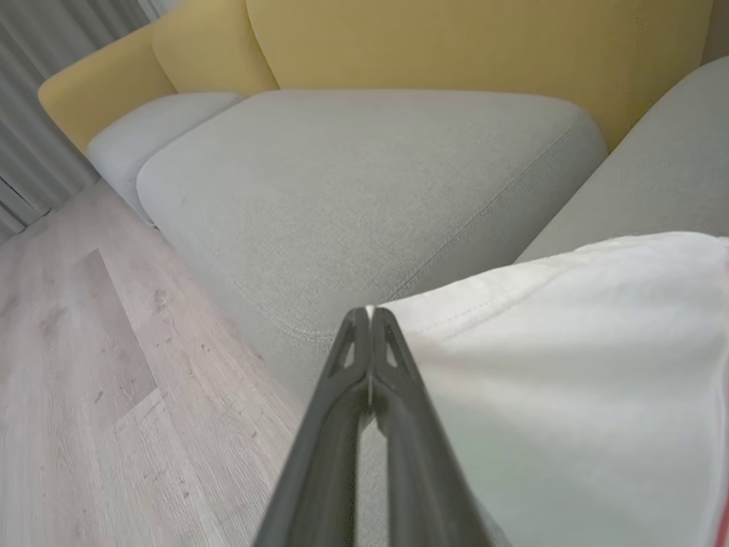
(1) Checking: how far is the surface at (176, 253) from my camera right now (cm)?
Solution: Estimated at 139.7 centimeters.
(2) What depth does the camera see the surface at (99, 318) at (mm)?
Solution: Somewhere near 1254 millimeters.
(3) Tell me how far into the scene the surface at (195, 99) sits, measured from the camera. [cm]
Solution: I'd say 153.7 centimeters.
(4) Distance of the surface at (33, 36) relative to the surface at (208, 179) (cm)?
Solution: It comes to 266.1 centimeters.
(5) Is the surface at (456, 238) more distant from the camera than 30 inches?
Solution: no
